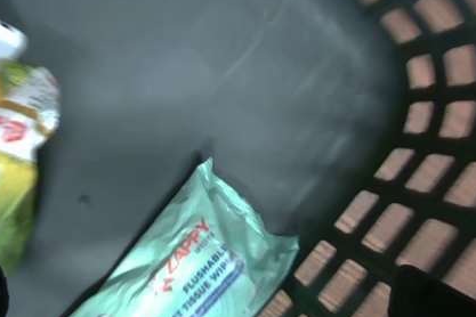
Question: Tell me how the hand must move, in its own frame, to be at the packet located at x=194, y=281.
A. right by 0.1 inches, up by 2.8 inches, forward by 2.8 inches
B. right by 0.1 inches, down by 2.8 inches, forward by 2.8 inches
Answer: B

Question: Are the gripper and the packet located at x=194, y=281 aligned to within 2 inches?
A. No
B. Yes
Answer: A

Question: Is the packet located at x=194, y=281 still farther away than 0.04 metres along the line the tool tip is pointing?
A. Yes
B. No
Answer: A

